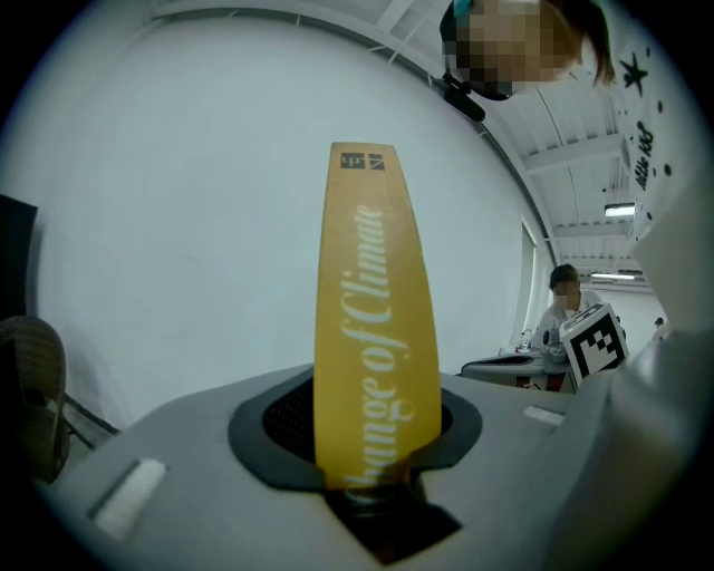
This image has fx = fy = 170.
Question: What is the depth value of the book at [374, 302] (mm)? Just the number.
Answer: 75

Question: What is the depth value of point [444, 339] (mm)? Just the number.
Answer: 830

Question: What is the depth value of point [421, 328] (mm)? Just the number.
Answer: 72

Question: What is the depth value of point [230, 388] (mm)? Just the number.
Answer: 64

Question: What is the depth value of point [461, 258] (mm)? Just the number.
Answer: 859

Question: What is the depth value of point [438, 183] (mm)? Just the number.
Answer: 777

